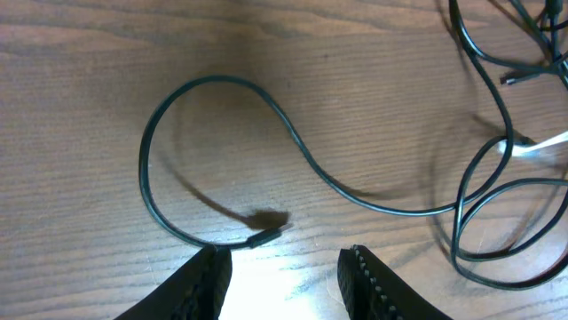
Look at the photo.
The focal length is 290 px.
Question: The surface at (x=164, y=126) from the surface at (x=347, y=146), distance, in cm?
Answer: 14

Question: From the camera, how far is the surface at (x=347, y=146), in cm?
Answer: 23

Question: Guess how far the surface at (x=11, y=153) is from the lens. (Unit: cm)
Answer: 18

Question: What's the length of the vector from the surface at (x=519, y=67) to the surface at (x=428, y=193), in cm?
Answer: 15

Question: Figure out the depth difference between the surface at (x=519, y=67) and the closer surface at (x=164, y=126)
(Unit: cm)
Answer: 6

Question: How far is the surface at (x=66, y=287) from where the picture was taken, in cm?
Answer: 19

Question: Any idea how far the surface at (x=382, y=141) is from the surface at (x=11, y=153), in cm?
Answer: 26

